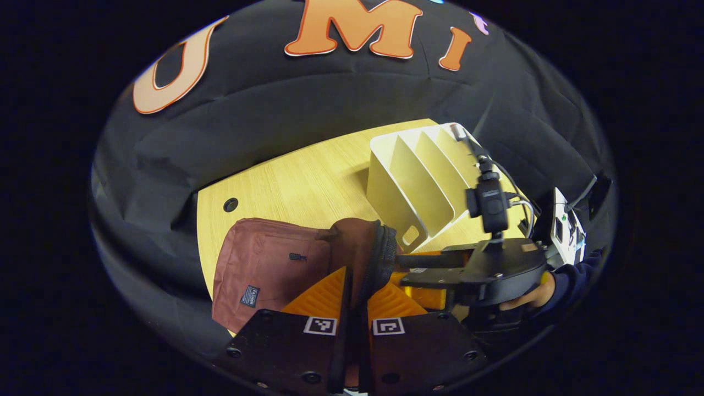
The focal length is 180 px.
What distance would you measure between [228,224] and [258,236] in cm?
21.2

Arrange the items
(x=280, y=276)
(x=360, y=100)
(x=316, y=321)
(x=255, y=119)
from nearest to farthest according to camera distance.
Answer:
(x=316, y=321) < (x=280, y=276) < (x=255, y=119) < (x=360, y=100)

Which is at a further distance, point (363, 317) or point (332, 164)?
point (332, 164)

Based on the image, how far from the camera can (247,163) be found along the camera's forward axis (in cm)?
50.9

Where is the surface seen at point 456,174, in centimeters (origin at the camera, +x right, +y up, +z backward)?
(24.8, 7.0, -35.9)

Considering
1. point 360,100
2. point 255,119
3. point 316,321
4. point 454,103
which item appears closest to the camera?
point 316,321

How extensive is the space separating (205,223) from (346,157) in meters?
0.539

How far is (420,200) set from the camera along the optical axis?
1.323 ft

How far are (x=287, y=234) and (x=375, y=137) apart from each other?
28.8 cm

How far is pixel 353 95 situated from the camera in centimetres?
44.3

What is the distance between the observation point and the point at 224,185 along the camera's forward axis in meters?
0.499

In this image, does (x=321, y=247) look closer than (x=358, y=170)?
Yes

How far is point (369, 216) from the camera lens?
457 mm

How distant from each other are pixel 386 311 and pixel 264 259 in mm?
280

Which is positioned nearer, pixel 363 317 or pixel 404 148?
pixel 363 317

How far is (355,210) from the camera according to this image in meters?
0.465

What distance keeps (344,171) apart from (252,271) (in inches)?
16.21

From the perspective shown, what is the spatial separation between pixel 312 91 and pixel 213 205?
19.60 inches

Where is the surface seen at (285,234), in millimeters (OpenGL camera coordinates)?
(-131, -76, -321)

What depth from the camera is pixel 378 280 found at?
11.0 cm

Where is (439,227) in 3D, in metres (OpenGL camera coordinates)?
(0.203, -0.073, -0.369)

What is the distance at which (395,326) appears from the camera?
0.200 feet

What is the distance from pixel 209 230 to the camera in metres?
0.398
